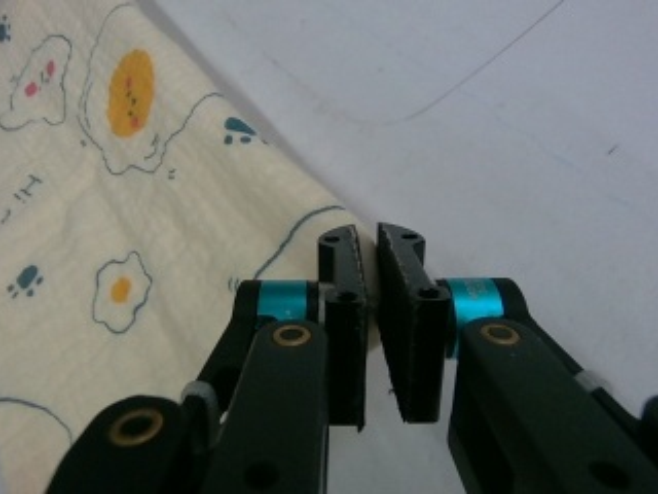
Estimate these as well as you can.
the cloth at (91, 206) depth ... 201 millimetres
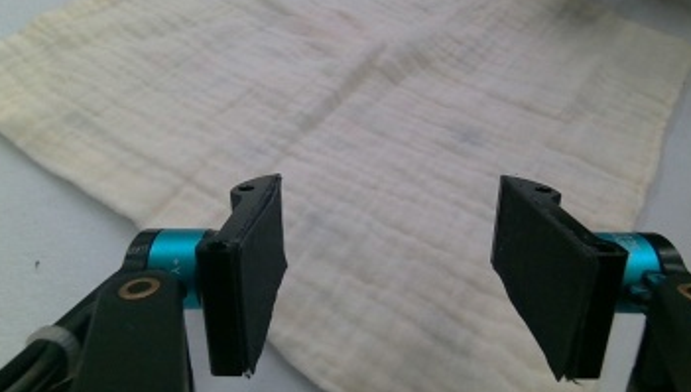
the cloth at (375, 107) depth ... 206 millimetres
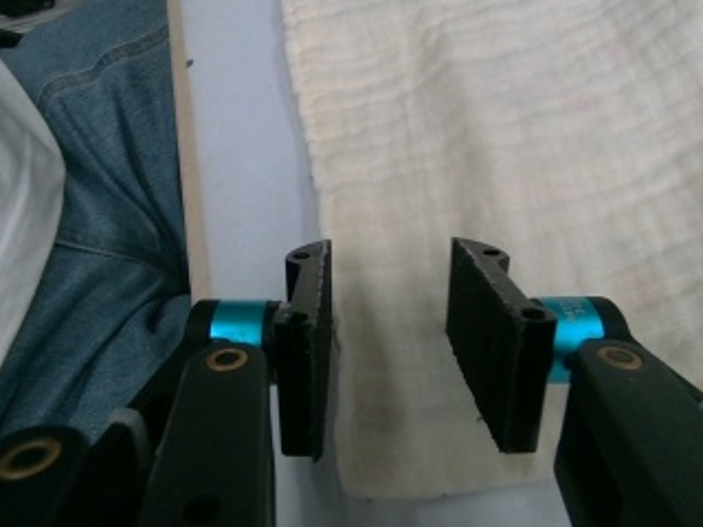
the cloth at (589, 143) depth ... 125 millimetres
